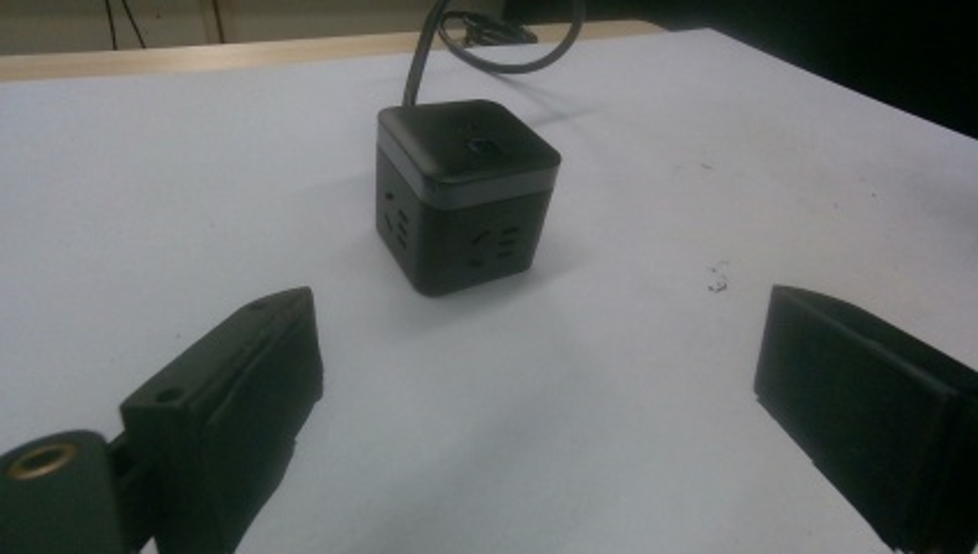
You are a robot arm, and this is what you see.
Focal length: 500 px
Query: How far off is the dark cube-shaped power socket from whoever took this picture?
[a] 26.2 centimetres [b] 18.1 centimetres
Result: b
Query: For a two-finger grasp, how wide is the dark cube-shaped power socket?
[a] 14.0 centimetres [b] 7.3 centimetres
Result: b
